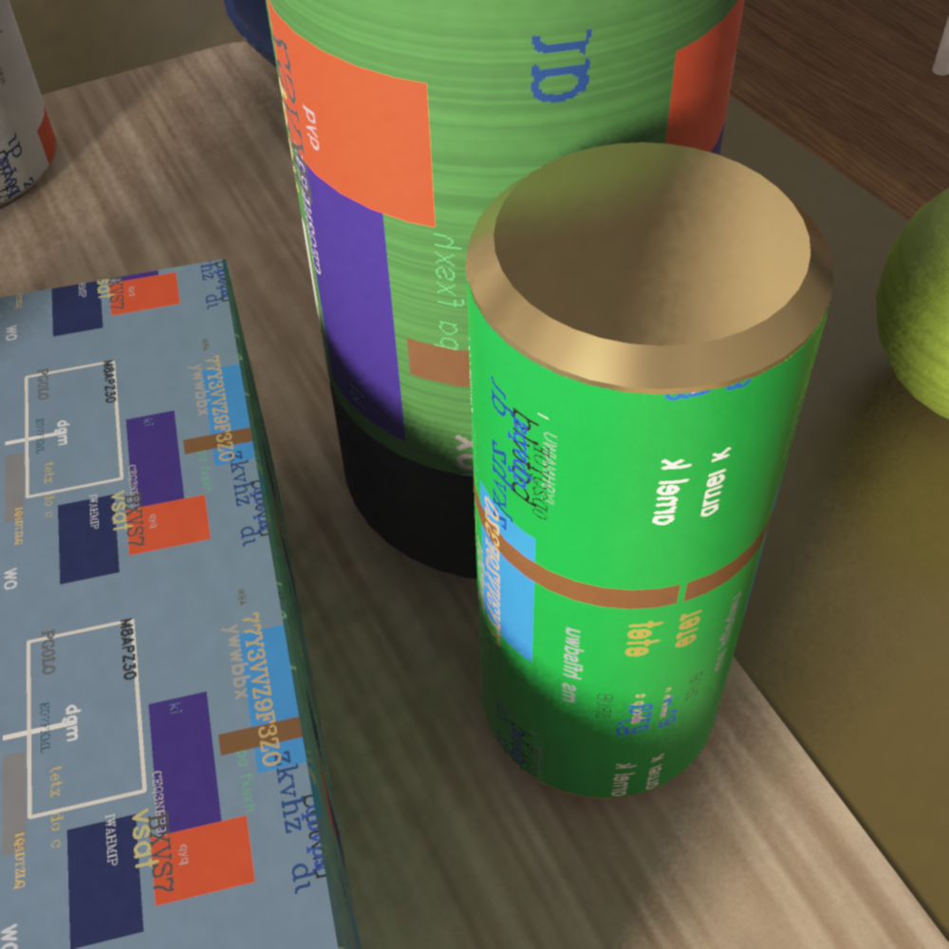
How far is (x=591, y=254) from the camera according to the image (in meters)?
0.169

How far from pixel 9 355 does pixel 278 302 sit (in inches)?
4.91

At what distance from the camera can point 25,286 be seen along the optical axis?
1.216 ft

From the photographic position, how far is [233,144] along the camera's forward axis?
0.415m

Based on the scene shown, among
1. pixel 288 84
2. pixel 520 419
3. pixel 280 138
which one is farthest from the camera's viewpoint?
pixel 280 138

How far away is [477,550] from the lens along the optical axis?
8.79 inches

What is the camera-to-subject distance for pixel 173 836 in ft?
0.592

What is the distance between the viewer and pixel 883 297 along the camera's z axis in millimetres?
311

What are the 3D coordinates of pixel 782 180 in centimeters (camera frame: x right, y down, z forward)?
(10.2, -9.7, 39.7)

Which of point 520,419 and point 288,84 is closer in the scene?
point 520,419

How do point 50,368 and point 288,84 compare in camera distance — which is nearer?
point 288,84

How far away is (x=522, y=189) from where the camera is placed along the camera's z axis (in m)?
0.179

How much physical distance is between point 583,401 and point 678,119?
0.071m

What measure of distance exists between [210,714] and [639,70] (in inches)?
4.91

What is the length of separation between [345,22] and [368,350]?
0.075 m

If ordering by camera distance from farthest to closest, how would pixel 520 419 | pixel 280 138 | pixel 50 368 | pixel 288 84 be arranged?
pixel 280 138 → pixel 50 368 → pixel 288 84 → pixel 520 419

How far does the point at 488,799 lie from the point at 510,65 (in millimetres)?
153

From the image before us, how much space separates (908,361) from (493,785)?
14.9 cm

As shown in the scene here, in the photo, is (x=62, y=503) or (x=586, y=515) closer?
(x=586, y=515)

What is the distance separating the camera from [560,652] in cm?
21.4

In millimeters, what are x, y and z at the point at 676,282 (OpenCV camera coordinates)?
(28, -26, 165)

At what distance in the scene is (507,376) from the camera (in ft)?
0.559

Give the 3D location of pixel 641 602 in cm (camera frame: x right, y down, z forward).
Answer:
(2.7, 2.1, 19.7)
